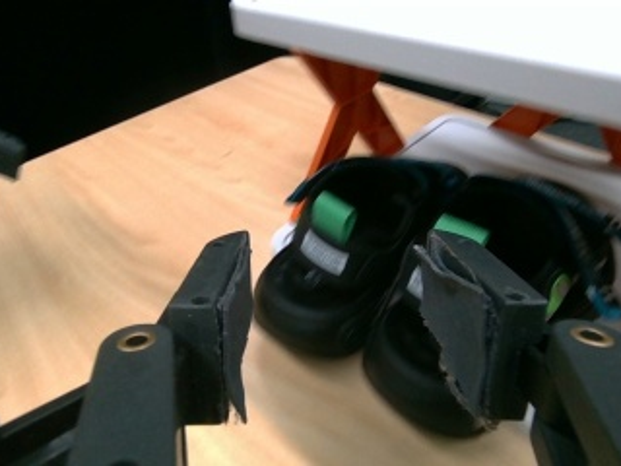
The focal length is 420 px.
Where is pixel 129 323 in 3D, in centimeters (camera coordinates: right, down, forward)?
(-12.0, 6.0, 27.6)

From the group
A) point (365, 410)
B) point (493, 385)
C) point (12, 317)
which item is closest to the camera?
point (493, 385)

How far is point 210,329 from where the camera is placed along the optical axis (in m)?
0.070

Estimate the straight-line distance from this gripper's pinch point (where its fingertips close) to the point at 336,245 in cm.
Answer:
10.2

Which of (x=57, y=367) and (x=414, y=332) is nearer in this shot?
(x=414, y=332)

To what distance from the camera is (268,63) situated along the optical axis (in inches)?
24.01

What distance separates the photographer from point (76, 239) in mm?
343

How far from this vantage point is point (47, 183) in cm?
40.7

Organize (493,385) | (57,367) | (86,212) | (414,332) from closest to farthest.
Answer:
(493,385) < (414,332) < (57,367) < (86,212)

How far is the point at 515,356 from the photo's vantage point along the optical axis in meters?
0.073

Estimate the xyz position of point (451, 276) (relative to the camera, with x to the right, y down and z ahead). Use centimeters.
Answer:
(2.9, 0.9, 8.7)

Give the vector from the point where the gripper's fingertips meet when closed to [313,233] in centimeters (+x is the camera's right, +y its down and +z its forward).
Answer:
(-0.6, -0.6, 10.9)

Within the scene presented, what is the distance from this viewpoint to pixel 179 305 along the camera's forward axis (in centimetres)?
7.0

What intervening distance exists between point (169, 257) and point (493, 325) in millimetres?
283

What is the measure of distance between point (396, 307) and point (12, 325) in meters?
0.255

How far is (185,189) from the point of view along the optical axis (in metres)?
0.386

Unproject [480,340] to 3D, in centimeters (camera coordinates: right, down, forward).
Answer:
(3.0, 1.9, 7.6)

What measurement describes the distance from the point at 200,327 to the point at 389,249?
0.156m

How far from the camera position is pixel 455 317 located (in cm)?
8.6

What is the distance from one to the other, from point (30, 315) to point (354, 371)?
0.224 m

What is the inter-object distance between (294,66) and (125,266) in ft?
1.288

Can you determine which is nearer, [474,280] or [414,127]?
[474,280]

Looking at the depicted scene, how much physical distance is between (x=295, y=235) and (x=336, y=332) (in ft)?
0.184

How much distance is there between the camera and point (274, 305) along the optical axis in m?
0.225

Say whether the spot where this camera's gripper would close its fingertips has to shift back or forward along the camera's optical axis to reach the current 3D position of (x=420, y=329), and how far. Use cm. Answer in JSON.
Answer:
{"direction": "forward", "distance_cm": 9.0}

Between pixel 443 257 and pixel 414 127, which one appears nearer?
pixel 443 257

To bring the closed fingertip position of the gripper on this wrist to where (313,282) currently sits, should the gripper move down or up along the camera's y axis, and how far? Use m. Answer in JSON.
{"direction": "down", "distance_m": 0.020}
